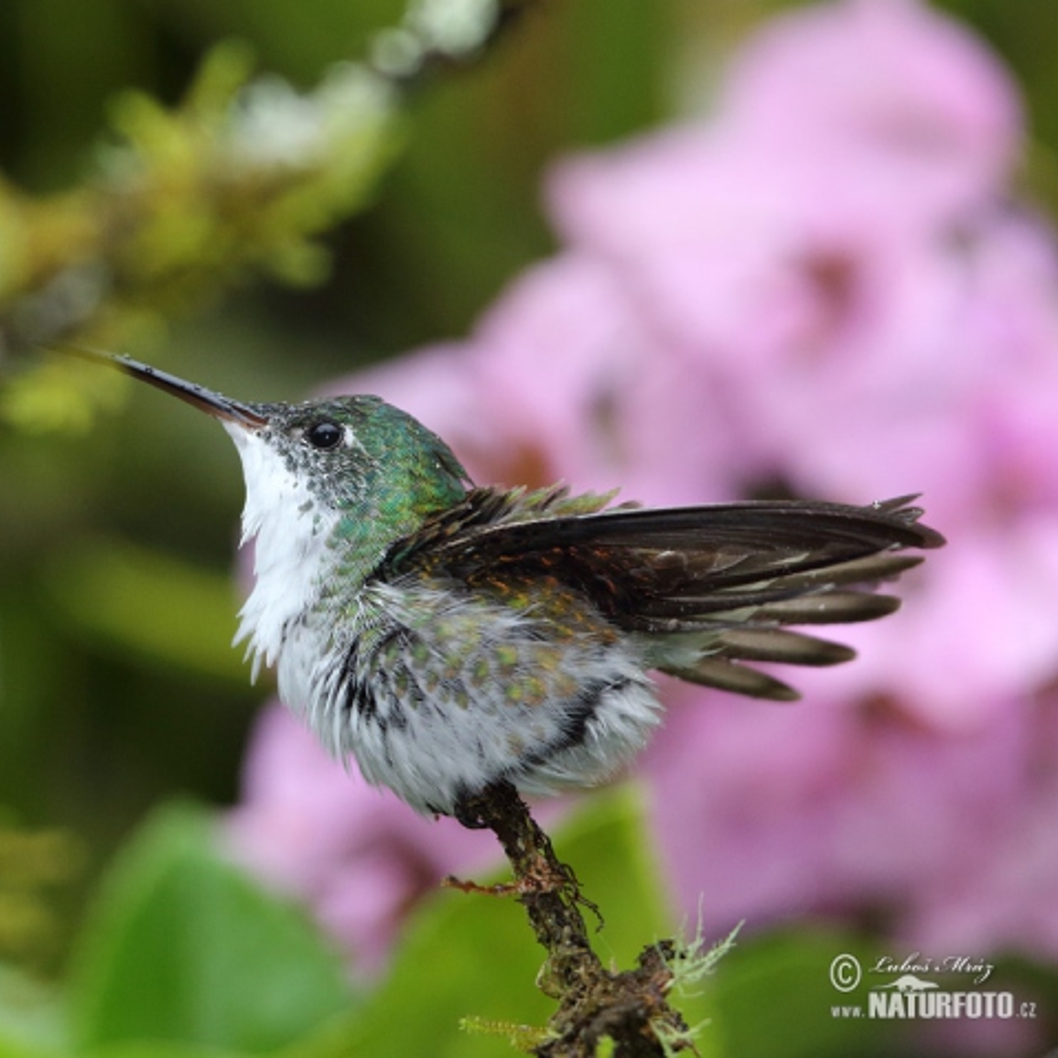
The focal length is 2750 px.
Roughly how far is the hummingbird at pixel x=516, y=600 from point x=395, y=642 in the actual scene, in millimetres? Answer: 12 mm.
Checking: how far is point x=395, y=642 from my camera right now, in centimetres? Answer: 25.3 cm.
